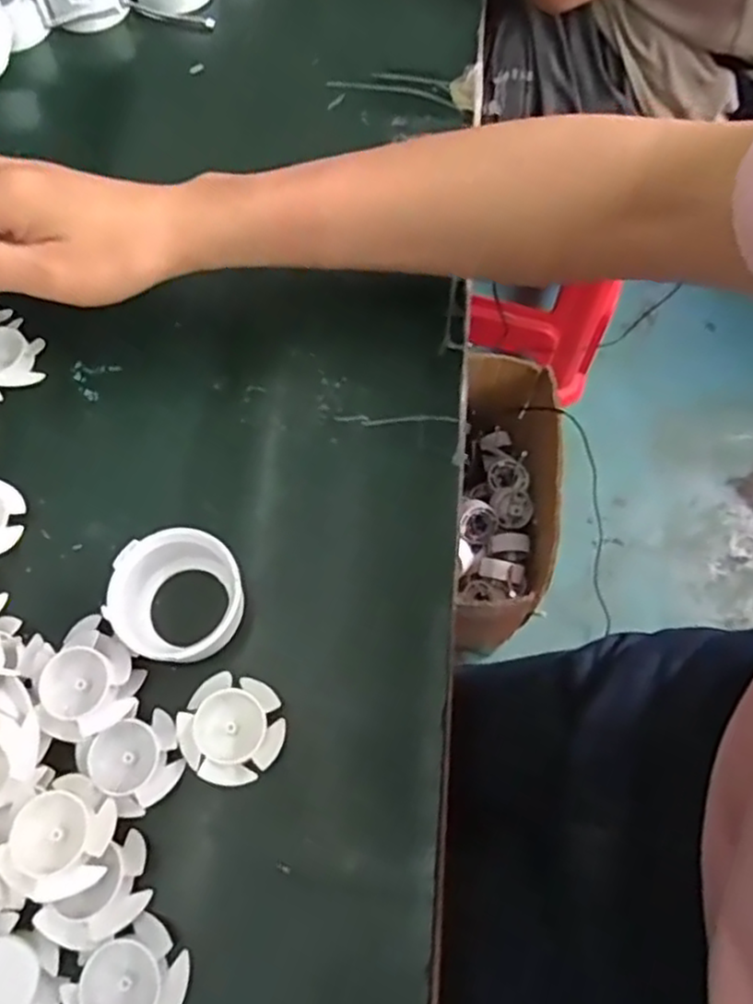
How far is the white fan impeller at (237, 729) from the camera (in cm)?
27.8
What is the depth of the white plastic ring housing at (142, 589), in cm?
29.6
